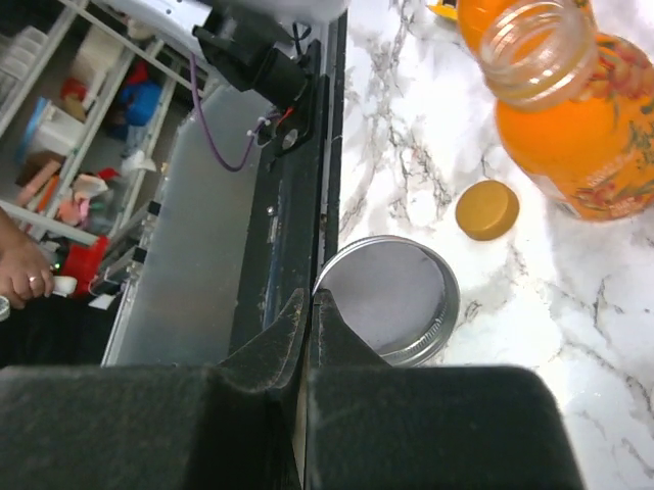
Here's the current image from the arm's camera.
[request] So if I just push forward from here, do I pass within 2 inches of the silver lid at (x=393, y=290)? Reply YES or NO.
[reply] YES
[request] How far away does the silver lid at (x=393, y=290) sit from the point where this was shot? A rough figure will do.
[reply] About 6 inches
[request] For the next grasp on the jar at (x=573, y=87), shift left or shift right?
[reply] Right
